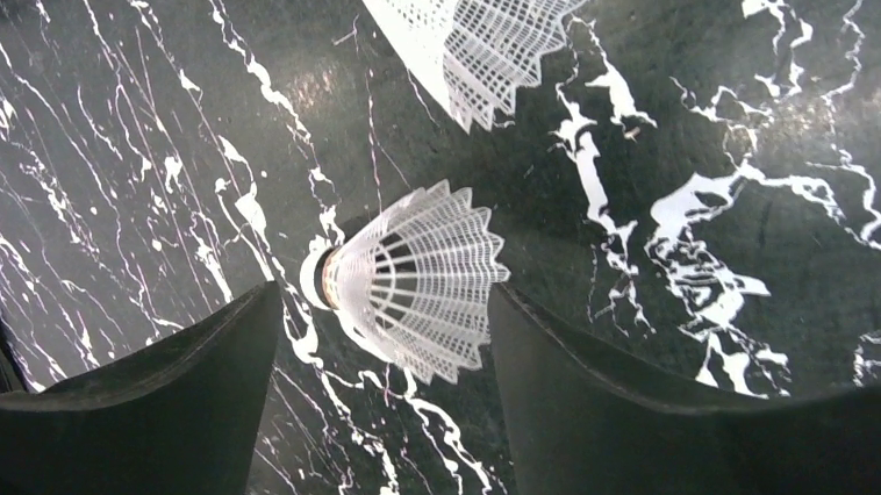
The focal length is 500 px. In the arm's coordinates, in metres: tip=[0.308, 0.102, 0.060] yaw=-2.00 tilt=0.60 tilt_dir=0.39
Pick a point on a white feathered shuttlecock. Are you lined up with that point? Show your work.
White feathered shuttlecock: pixel (403, 281)
Where the gripper would land if lowered straight down: (439, 234)
Gap right in the image ≈ -0.011 m
Gap up in the image ≈ -0.021 m
Image right, in the arm's axes = (cos(yaw), sin(yaw)) = (cos(-2.00), sin(-2.00)) = (-0.416, -0.909)
Image up, in the arm's axes = (-sin(yaw), cos(yaw)) = (0.909, -0.416)
Move = gap right · image right + gap up · image up = -0.011 · (-0.416, -0.909) + (-0.021) · (0.909, -0.416) = (-0.015, 0.019) m
Goal = tip + move = (0.308, 0.102) + (-0.015, 0.019) = (0.293, 0.121) m
Length of the move = √((-0.015)² + 0.019²) = 0.024 m
Lined up (within 0.02 m)? 0.024 ≥ 0.02, so no
